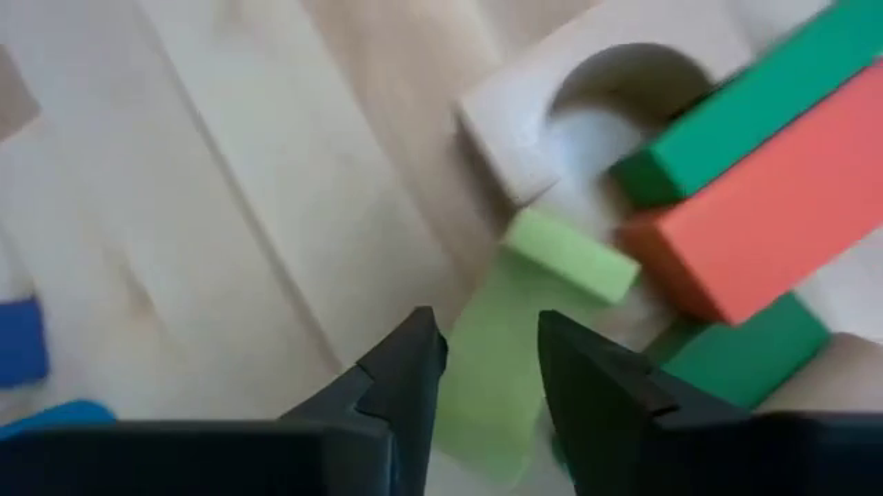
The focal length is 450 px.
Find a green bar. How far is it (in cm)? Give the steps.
Location: (835, 46)
Opposite edges: (738, 76), (778, 130)
Span in the image = √((778 - 738)² + (130 - 76)²) = 67 px
Physical span ≈ 1.5 cm
Distance from the camera = focal length · physical span / span in the image = 450 · 1.5 / 67 = 10.1 cm
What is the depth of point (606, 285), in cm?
9.7
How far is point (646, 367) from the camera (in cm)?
7.5
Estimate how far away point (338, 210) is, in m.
0.135
